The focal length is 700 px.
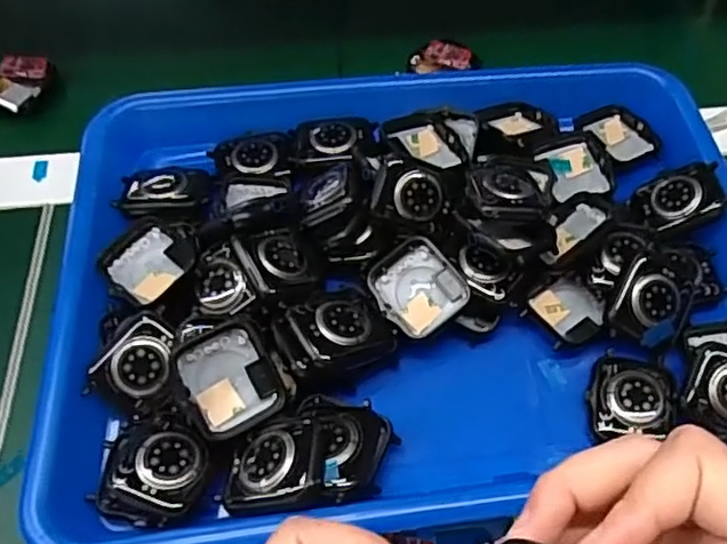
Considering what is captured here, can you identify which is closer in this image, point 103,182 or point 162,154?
point 103,182

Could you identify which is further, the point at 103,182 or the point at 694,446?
the point at 103,182

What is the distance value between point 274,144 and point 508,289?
15.3 cm

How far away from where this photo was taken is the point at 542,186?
13.39 inches

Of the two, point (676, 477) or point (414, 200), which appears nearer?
point (676, 477)

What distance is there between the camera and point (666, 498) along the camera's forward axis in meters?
0.176

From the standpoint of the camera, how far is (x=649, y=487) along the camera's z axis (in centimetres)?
17.9

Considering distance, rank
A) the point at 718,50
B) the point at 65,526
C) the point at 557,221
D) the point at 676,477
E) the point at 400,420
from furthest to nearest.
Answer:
the point at 718,50, the point at 557,221, the point at 400,420, the point at 65,526, the point at 676,477

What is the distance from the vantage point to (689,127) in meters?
0.372

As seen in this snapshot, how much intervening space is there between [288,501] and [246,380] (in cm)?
5.7

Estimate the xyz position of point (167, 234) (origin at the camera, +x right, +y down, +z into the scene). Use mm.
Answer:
(-90, -17, 333)

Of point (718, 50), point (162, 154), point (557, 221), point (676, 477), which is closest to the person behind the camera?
point (676, 477)

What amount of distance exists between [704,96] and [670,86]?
1963 millimetres

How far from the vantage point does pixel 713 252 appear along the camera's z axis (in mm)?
337

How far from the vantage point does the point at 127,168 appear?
0.380 meters

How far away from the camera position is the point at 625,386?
29.3 cm

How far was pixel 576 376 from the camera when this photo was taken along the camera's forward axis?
0.310 meters

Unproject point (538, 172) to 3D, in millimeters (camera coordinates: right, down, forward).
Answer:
(89, -51, 349)

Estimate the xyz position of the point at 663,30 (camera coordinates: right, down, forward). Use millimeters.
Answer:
(947, -763, 2154)

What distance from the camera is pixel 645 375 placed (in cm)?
29.4

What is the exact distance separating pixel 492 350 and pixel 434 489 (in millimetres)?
71

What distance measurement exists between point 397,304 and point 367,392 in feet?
0.138

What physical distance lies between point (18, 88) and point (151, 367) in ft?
0.803
